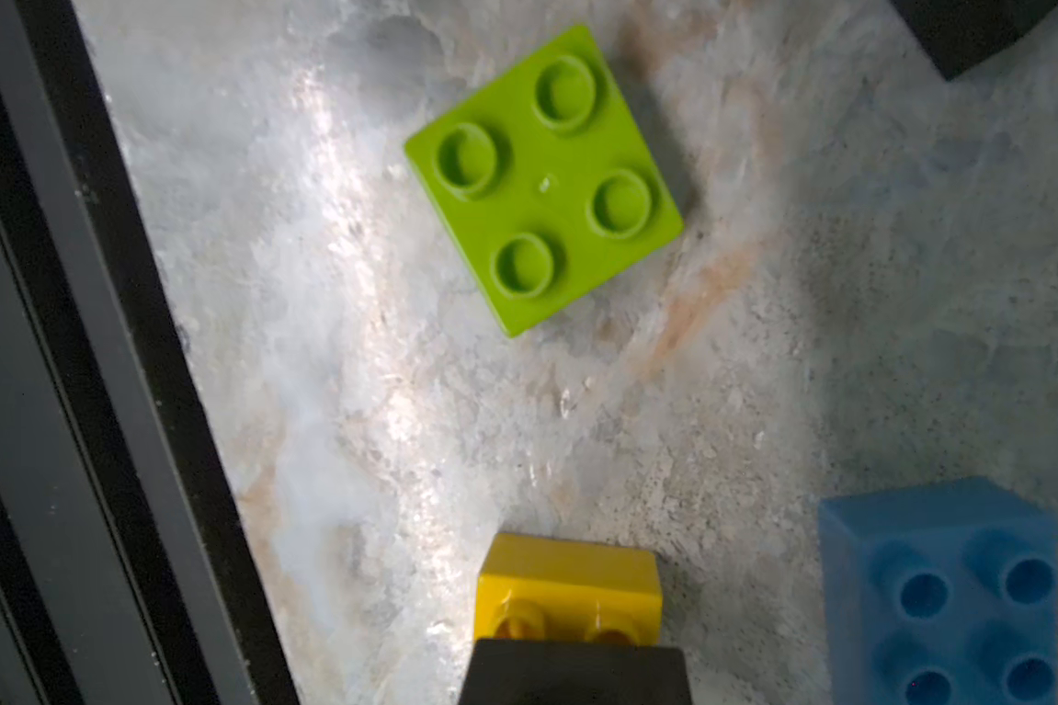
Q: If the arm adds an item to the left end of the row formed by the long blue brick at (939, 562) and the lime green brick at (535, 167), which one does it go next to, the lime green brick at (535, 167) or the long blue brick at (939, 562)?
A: the lime green brick
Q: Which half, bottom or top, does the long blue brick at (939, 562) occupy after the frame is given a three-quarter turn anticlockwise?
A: bottom
